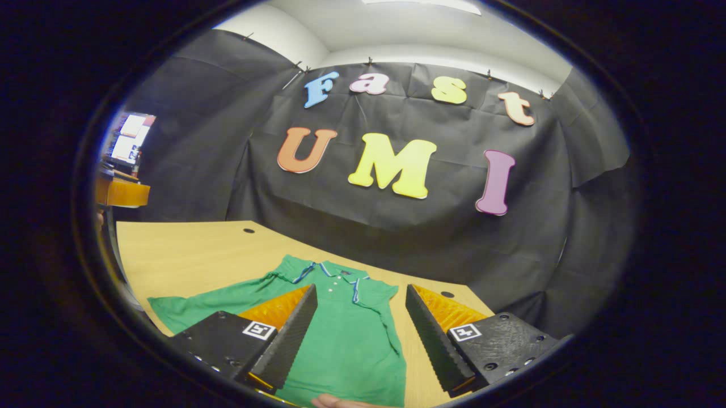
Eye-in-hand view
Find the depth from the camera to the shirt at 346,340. approx. 26.1 centimeters
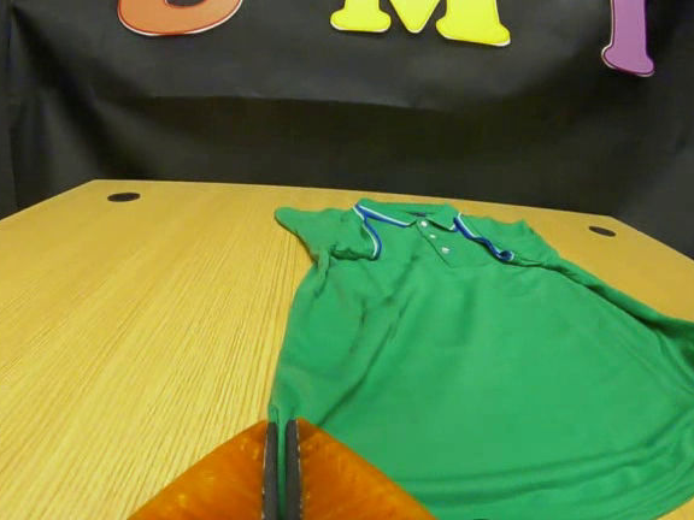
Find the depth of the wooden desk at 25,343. approx. 20.1 centimeters
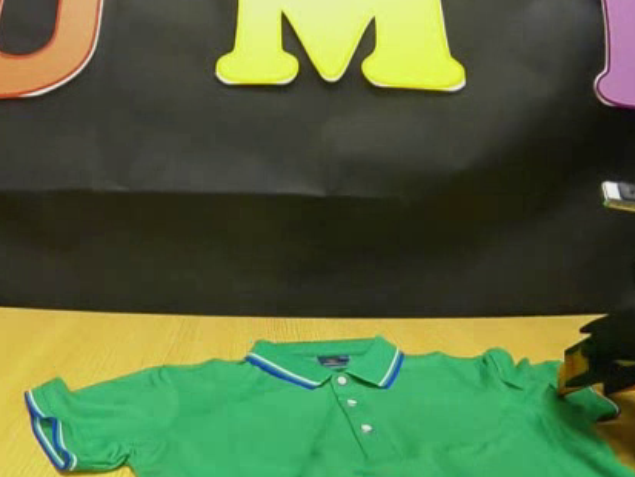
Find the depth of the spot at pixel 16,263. approx. 56.7 centimeters
